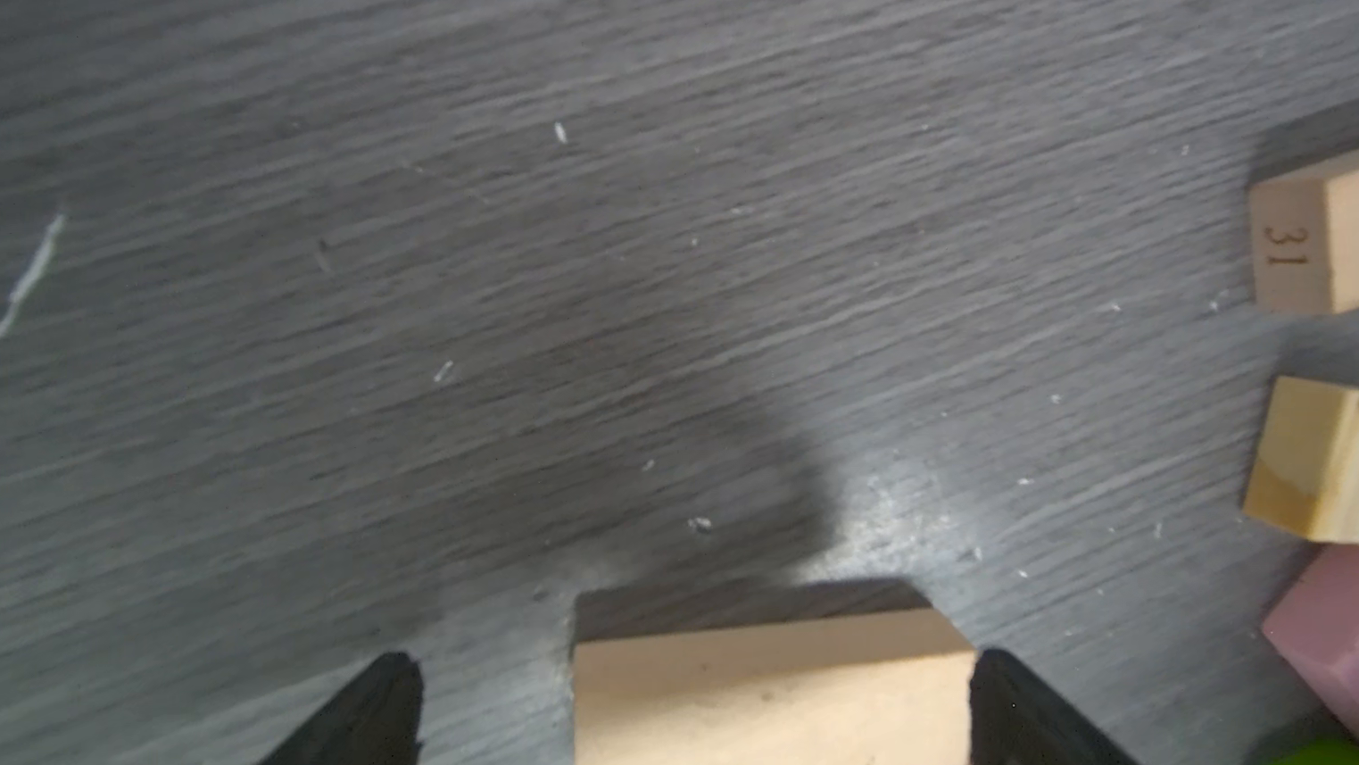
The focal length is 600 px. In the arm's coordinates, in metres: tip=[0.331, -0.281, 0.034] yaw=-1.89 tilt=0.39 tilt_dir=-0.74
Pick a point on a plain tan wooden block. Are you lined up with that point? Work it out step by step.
Plain tan wooden block: at (729, 719)
Where the gripper would land: (662, 633)
Error right in the image ≈ 0.011 m
Error up in the image ≈ -0.010 m
Image right, in the arm's axes = (cos(yaw), sin(yaw)) = (cos(-1.89), sin(-1.89)) = (-0.314, -0.949)
Image up, in the arm's axes = (-sin(yaw), cos(yaw)) = (0.949, -0.314)
Move = error right × image right + error up × image up = 0.011 × (-0.314, -0.949) + (-0.010) × (0.949, -0.314) = (-0.013, -0.007) m
Target = tip + move = (0.331, -0.281) + (-0.013, -0.007) = (0.318, -0.288) m
Distance to move = √((-0.013)² + (-0.007)²) = 0.015 m
Lined up (within 0.02 m)? 0.015 < 0.02, so yes
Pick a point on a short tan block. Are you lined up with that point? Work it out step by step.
Short tan block: at (1354, 447)
Where the gripper would land: (662, 633)
Error right in the image ≈ 0.139 m
Error up in the image ≈ 0.030 m
Image right, in the arm's axes = (cos(yaw), sin(yaw)) = (cos(-1.89), sin(-1.89)) = (-0.314, -0.949)
Image up, in the arm's axes = (-sin(yaw), cos(yaw)) = (0.949, -0.314)
Move = error right × image right + error up × image up = 0.139 × (-0.314, -0.949) + 0.030 × (0.949, -0.314) = (-0.015, -0.141) m
Target = tip + move = (0.331, -0.281) + (-0.015, -0.141) = (0.316, -0.422) m
Distance to move = √((-0.015)² + (-0.141)²) = 0.142 m
Lined up (within 0.02 m)? 0.142 ≥ 0.02, so no
